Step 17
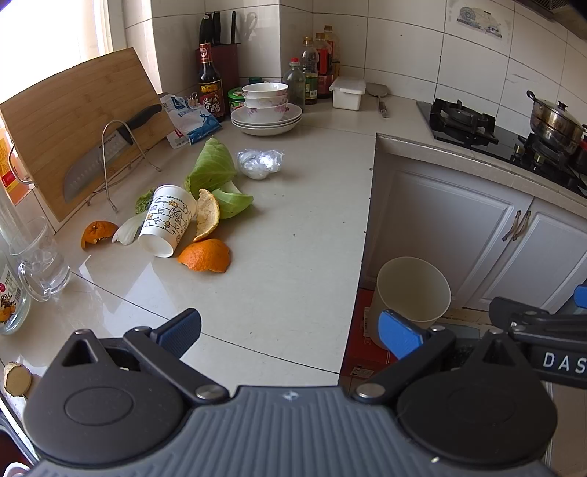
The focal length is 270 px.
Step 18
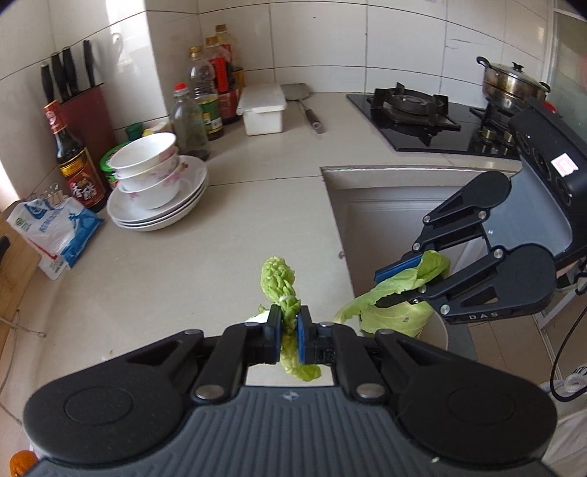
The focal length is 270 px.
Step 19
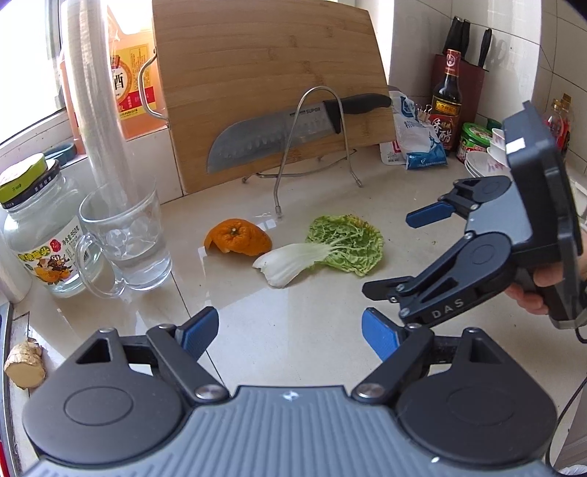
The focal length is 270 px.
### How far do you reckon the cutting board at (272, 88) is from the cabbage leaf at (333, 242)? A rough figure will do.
The Euclidean distance from the cutting board at (272, 88) to the cabbage leaf at (333, 242) measures 20 centimeters.

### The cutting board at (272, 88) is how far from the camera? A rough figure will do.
From where the picture was taken, the cutting board at (272, 88) is about 29 centimeters away.

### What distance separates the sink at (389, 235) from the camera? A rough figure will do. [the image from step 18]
The distance between the lens and the sink at (389, 235) is 70 centimeters.

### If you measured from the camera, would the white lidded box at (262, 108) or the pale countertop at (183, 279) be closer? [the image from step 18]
The nearer to the camera, of the white lidded box at (262, 108) and the pale countertop at (183, 279), is the pale countertop.

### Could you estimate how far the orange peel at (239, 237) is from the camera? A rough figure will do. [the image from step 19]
Looking through the camera, the orange peel at (239, 237) is about 27 centimeters away.

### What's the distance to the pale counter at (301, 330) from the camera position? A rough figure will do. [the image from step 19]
The range from the camera to the pale counter at (301, 330) is 23 centimeters.

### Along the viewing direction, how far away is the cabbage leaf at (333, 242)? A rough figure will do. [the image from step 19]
The distance from the camera to the cabbage leaf at (333, 242) is 29 centimeters.

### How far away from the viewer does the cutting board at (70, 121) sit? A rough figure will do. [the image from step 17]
Seen from the camera, the cutting board at (70, 121) lies at a depth of 33 centimeters.

